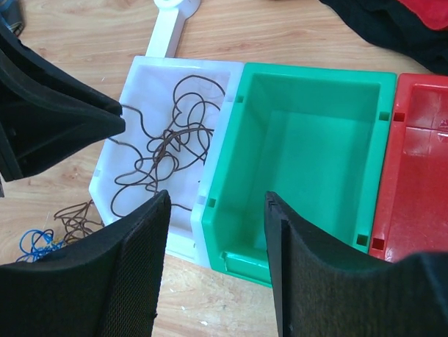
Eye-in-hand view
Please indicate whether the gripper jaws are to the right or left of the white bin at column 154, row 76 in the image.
Right
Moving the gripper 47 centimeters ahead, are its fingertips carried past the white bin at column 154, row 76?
Yes
